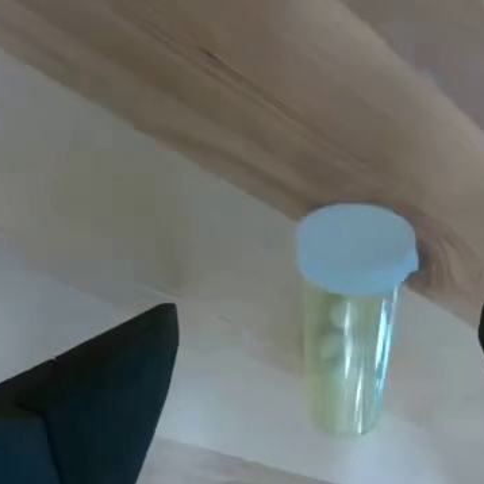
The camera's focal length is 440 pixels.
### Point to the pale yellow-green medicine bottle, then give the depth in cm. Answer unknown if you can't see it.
column 349, row 344, 13 centimetres

